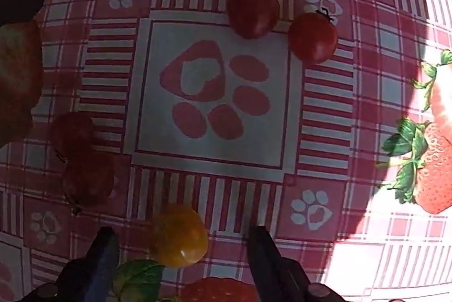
<question>In OpenGL-style texture coordinates with v = 0 at the bottom of the image, which has the greater v, the red tomato seen at <251, 6> or the small round yellow tomato seen at <179, 235>?
A: the red tomato B: the small round yellow tomato</question>
<answer>A</answer>
<question>If the wrist rolled 180 degrees so the camera is upside down, would the red tomato seen at <251, 6> show up to the left or right of the small round yellow tomato seen at <179, 235>?
A: right B: left</question>
<answer>B</answer>
<question>If the photo is revealed on screen with a downward wipe, which of the red tomato seen at <251, 6> or the small round yellow tomato seen at <179, 235> shows up first?
A: the red tomato B: the small round yellow tomato</question>
<answer>A</answer>
<question>Camera's view: is rightward or leftward the way to push the red tomato seen at <251, 6> so it ends up touching the small round yellow tomato seen at <179, 235>?
A: leftward B: rightward</question>
<answer>A</answer>
